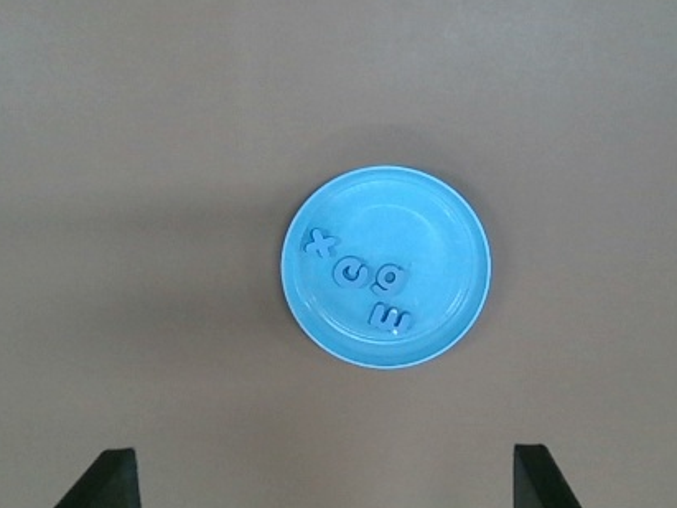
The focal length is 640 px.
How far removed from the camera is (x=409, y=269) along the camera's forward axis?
62.1 cm

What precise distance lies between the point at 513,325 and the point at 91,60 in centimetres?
48.0

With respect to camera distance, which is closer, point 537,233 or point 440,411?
point 537,233

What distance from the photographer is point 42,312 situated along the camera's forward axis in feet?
2.172

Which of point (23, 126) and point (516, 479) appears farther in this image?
point (23, 126)

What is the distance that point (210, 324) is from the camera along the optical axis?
0.653m

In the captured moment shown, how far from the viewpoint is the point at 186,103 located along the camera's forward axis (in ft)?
1.981

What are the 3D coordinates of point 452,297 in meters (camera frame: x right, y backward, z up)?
(0.111, -0.619, -0.042)

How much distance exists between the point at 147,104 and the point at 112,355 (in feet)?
0.845

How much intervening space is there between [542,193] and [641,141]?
10.4 centimetres

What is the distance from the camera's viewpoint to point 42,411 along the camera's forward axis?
2.255ft

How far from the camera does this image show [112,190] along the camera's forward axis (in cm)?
62.8

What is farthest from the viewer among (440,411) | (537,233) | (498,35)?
(440,411)

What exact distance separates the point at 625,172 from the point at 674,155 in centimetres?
4.8

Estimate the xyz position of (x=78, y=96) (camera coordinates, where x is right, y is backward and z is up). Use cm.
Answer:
(-24.7, -60.9, 15.0)

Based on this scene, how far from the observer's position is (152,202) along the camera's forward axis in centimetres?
62.8

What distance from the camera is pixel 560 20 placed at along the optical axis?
56.2cm

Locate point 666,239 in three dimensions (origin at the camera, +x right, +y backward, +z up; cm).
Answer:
(31.8, -60.1, 1.4)

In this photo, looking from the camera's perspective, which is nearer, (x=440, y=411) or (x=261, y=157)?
(x=261, y=157)

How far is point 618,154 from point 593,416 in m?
0.268

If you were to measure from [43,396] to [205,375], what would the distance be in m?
0.174

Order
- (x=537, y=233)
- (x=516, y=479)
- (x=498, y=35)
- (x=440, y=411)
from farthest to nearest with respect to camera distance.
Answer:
(x=440, y=411), (x=537, y=233), (x=498, y=35), (x=516, y=479)

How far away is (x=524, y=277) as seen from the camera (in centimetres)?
62.0
